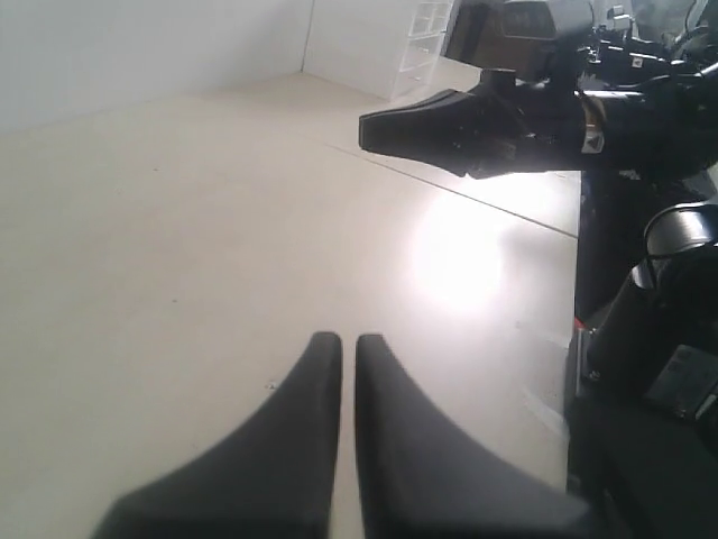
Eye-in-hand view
From where this photo was taken, how far away is the surface at 668,376? -> 18.1 inches
What's the camera depth reading for the surface at 100,224? -> 21.9 inches
Which one is more distant from the lens: the surface at 22,163 or the surface at 67,510? -> The surface at 22,163
In three-dimensional space, how far apart are the surface at 668,376 and the surface at 22,163? -> 27.2 inches
Which sits closer to the camera, the surface at 429,389 or the surface at 346,131, in this frame? -> The surface at 429,389
what depth is the surface at 415,51 at -> 50.8 inches
